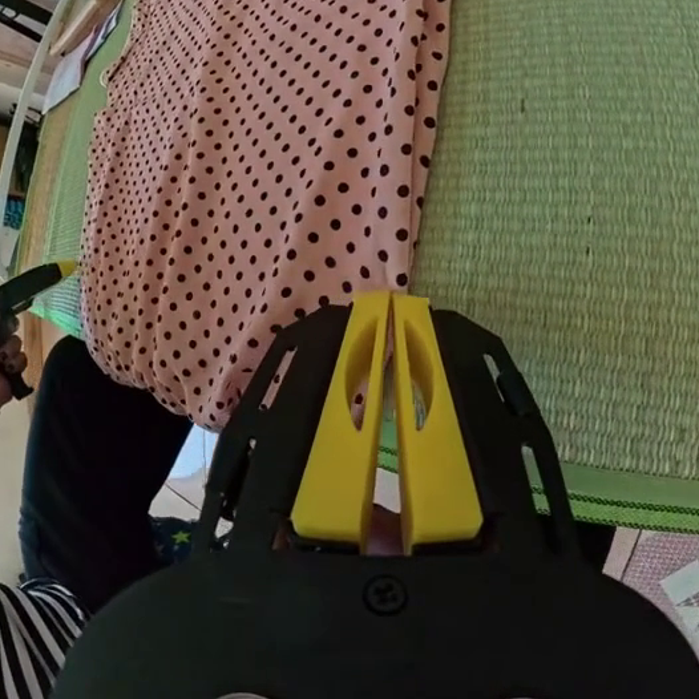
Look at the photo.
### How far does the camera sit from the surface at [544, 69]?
~5.3in.

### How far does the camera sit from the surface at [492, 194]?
~6.2in.

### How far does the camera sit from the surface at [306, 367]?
~3.6in.

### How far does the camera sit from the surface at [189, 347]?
~10.7in.

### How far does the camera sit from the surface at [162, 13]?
~13.3in.

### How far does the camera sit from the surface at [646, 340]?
~4.9in.

